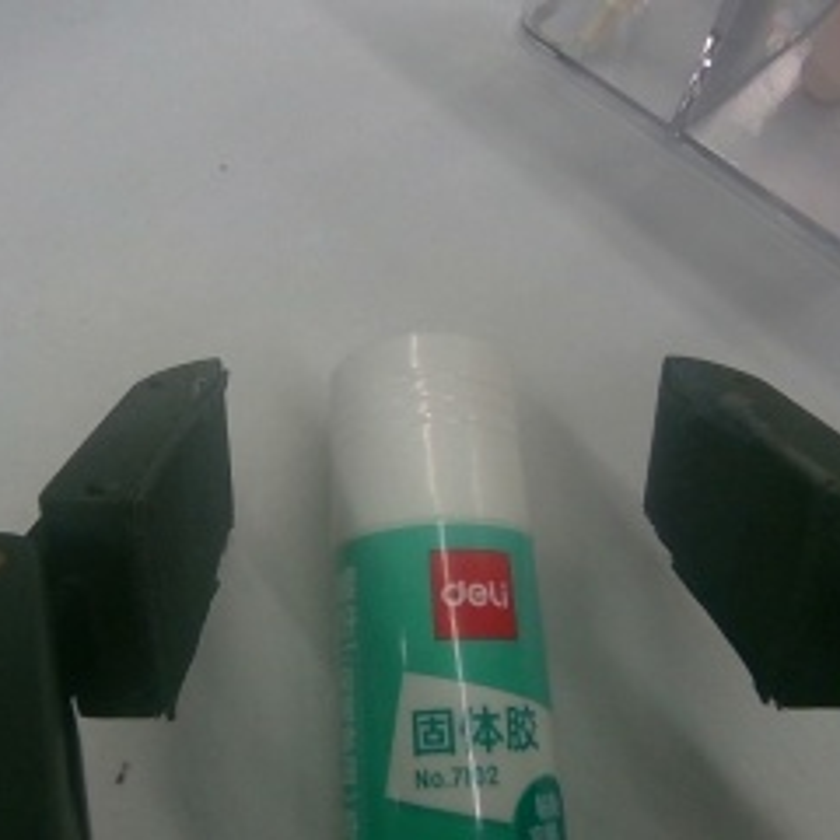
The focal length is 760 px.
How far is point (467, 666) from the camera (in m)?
0.081
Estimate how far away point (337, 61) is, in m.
0.153
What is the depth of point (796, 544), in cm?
7.1
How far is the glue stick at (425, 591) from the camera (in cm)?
8.7
